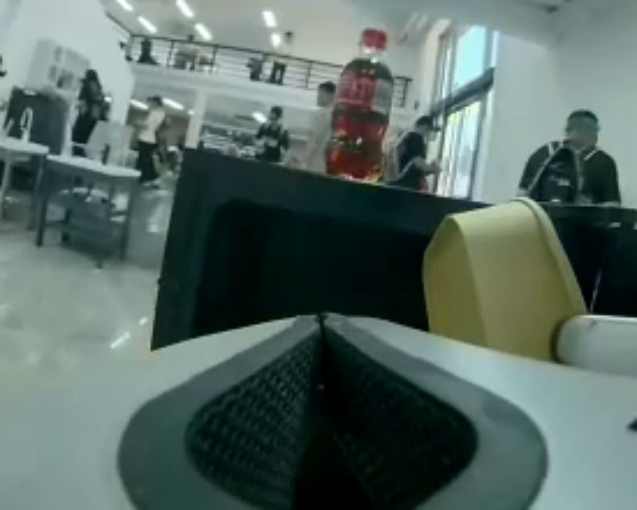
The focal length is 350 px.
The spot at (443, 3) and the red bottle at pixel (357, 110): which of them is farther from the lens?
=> The spot at (443, 3) is further away.
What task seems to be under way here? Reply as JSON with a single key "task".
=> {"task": "possibly approaching the bottle on the black surface to pick it up"}
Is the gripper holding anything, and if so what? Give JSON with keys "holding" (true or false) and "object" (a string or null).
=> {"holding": false, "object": null}
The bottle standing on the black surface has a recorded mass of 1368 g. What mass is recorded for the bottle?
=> 1368 g
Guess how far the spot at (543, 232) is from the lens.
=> That's 0.16 metres.
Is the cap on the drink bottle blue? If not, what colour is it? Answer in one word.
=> Red
